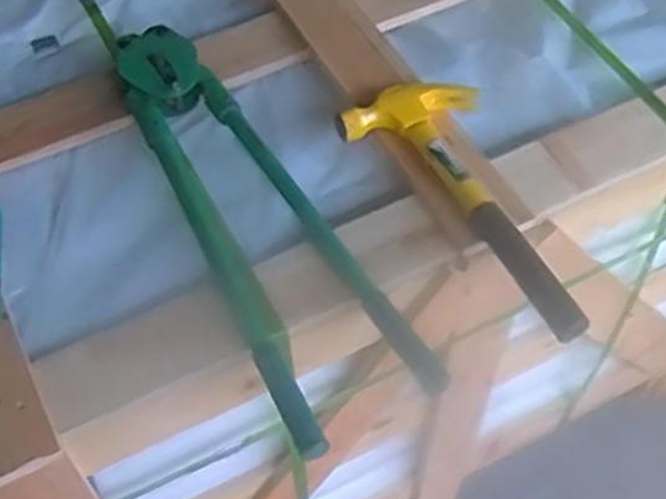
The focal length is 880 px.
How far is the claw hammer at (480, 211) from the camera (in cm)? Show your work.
Edge pixels: (349, 108), (586, 331)
Real span parallel to the image plane ≈ 30.6 cm
Apparent span = sqrt((586 - 349)^2 + (331 - 108)^2) = 325 px
Depth = focal length * real span / apparent span = 880 * 30.6 / 325 = 82.9 cm
